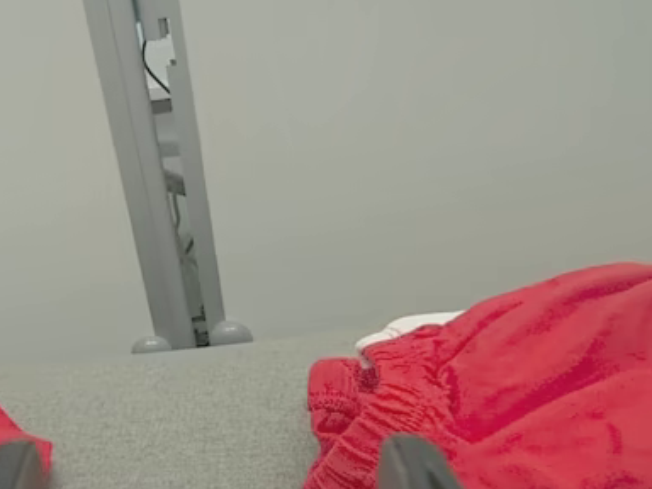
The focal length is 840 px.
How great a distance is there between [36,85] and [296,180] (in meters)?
0.224

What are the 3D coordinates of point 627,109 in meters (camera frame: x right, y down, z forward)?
(0.231, -0.103, 0.709)

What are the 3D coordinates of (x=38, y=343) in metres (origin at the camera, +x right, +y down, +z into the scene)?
(-0.262, 0.090, 0.738)

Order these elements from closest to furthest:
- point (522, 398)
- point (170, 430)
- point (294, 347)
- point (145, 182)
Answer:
point (522, 398) → point (170, 430) → point (294, 347) → point (145, 182)

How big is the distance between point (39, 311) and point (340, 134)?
305mm

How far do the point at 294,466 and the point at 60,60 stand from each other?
0.451m

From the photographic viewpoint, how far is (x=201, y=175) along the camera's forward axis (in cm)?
70.3

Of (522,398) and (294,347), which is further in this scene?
(294,347)

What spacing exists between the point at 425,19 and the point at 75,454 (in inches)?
17.95

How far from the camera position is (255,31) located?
0.663m

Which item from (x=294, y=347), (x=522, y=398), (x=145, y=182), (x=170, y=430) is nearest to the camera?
(x=522, y=398)

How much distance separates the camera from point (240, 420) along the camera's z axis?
0.357 metres

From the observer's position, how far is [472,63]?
0.685 meters

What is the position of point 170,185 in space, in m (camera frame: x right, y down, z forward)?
(-0.132, -0.050, 0.711)

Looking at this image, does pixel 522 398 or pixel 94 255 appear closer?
pixel 522 398

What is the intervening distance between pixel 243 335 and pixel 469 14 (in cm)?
32.0

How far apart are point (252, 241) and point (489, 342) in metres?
0.449

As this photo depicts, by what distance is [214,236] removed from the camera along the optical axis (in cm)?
72.5

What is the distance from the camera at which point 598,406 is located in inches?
10.37

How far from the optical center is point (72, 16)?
64.0 cm

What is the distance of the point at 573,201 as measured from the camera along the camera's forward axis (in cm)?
73.6

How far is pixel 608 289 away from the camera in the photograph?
1.019 ft
